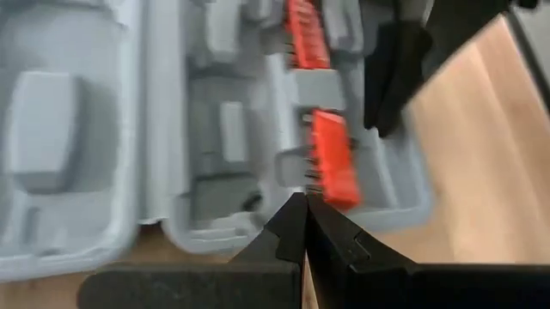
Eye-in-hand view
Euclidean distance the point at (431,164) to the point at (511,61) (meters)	0.149
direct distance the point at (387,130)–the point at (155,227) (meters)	0.114
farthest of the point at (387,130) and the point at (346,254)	point at (387,130)
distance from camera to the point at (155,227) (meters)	0.119
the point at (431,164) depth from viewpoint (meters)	0.173
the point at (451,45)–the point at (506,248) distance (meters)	0.144
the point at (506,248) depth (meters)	0.169
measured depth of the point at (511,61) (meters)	0.235
